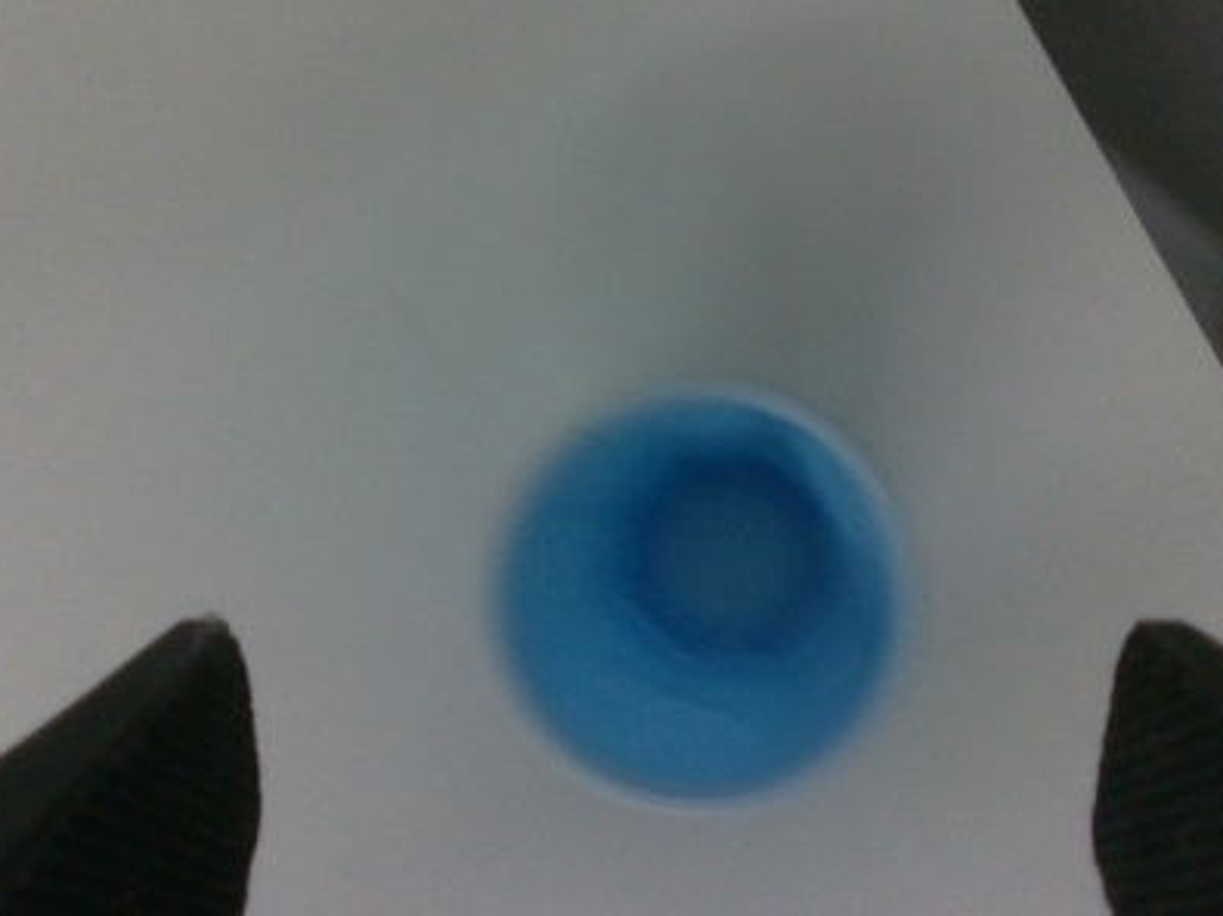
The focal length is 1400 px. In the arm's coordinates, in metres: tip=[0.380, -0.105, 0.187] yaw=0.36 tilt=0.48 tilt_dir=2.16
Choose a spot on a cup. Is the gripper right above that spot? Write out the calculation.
Cup: at (701, 592)
Where the gripper would land: (733, 617)
Offset right in the picture ≈ -0.006 m
Offset up in the picture ≈ 0.006 m
Picture right, in the arm's axes = (cos(yaw), sin(yaw)) = (cos(0.36), sin(0.36)) = (0.936, 0.352)
Picture up, in the arm's axes = (-sin(yaw), cos(yaw)) = (-0.352, 0.936)
Move = offset right * picture right + offset up * picture up = -0.006 * (0.936, 0.352) + 0.006 * (-0.352, 0.936) = (-0.008, 0.004) m
Target = tip + move = (0.380, -0.105) + (-0.008, 0.004) = (0.372, -0.101) m
Distance to move = sqrt((-0.008)^2 + 0.004^2) = 0.009 m
Lined up (within 0.02 m)? 0.009 < 0.02, so yes
